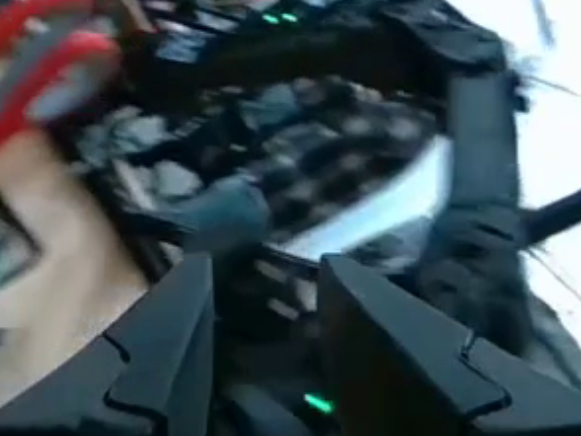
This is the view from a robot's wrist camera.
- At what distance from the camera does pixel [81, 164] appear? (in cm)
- Around 65.9 centimetres.
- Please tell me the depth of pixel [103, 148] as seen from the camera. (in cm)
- Around 69.3 centimetres.
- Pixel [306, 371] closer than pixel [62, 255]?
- Yes.
